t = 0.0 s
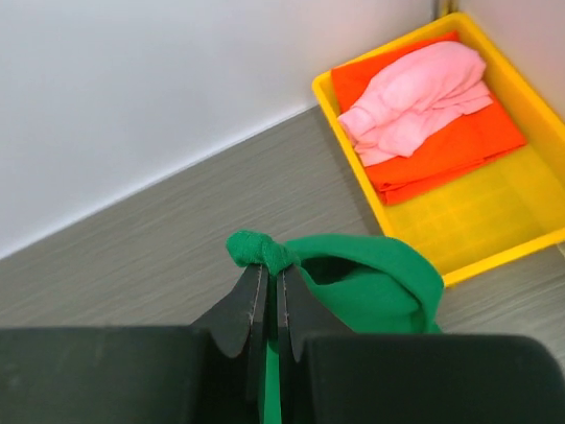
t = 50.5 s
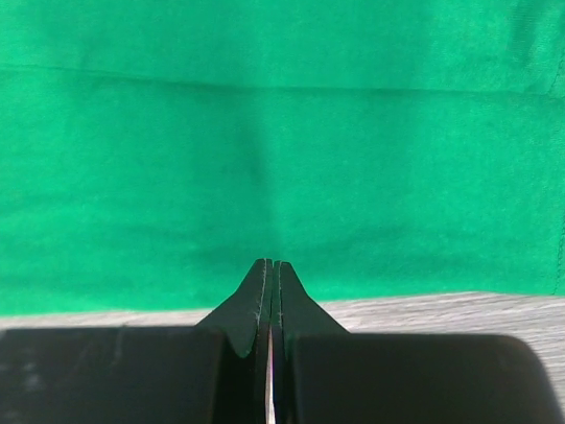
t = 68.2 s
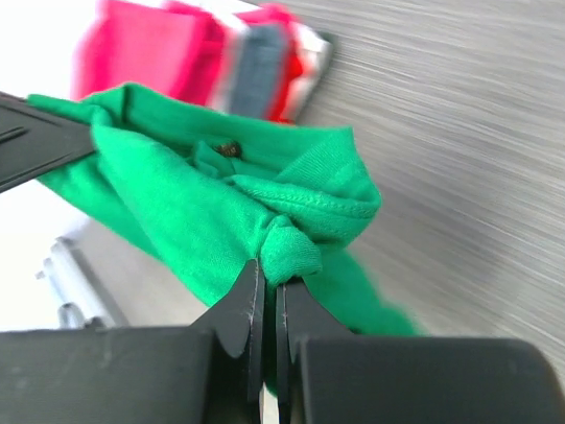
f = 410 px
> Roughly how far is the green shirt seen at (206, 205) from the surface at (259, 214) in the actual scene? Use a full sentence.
The direct distance between the green shirt seen at (206, 205) and the surface at (259, 214) works out to 2.6 cm.
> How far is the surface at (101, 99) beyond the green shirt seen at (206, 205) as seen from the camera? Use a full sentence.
The depth of the surface at (101, 99) exceeds that of the green shirt seen at (206, 205) by 6.3 cm.
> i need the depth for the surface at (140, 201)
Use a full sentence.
The picture puts the surface at (140, 201) at a depth of 18.4 cm.
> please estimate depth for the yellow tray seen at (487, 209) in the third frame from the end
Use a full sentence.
The yellow tray seen at (487, 209) in the third frame from the end has a depth from the camera of 52.8 cm.
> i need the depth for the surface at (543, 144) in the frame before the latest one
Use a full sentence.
The camera depth at the surface at (543, 144) in the frame before the latest one is 16.0 cm.
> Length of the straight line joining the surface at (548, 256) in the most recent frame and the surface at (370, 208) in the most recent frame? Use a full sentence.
A string stretched from the surface at (548, 256) in the most recent frame to the surface at (370, 208) in the most recent frame would measure 21.8 cm.
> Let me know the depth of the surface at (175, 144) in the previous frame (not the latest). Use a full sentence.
Relative to the camera, the surface at (175, 144) in the previous frame (not the latest) sits at a depth of 16.0 cm.
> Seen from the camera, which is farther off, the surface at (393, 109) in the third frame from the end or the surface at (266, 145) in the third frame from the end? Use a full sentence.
Out of the surface at (393, 109) in the third frame from the end and the surface at (266, 145) in the third frame from the end, the one further from the camera is the surface at (266, 145) in the third frame from the end.
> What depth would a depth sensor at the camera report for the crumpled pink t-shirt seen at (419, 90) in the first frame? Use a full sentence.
The z-distance from the camera to the crumpled pink t-shirt seen at (419, 90) in the first frame is 57.0 cm.
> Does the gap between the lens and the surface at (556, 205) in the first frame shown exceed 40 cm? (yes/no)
yes
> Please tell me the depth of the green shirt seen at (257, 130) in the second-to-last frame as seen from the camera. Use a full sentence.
The camera's distance to the green shirt seen at (257, 130) in the second-to-last frame comes out to 15.8 cm.
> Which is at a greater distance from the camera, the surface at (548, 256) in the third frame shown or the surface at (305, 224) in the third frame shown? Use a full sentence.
Between the surface at (548, 256) in the third frame shown and the surface at (305, 224) in the third frame shown, the one lying at greater depth is the surface at (548, 256) in the third frame shown.
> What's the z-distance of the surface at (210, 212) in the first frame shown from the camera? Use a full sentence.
In camera coordinates, the surface at (210, 212) in the first frame shown has a depth of 66.3 cm.
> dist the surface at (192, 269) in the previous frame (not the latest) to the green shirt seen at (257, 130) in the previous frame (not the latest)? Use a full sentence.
The vector from the surface at (192, 269) in the previous frame (not the latest) to the green shirt seen at (257, 130) in the previous frame (not the latest) has a length of 6.7 cm.
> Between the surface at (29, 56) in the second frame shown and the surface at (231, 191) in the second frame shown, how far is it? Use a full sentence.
The actual distance between the surface at (231, 191) in the second frame shown and the surface at (29, 56) in the second frame shown is close to 8.7 cm.
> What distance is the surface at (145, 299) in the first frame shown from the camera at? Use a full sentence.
From where the picture was taken, the surface at (145, 299) in the first frame shown is about 62.7 cm away.
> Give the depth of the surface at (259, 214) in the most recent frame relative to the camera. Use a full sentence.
The surface at (259, 214) in the most recent frame is at a depth of 14.3 cm.
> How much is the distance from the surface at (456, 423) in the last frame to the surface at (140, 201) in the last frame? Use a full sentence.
Measured in 3D, the distance from the surface at (456, 423) in the last frame to the surface at (140, 201) in the last frame is 17.3 cm.
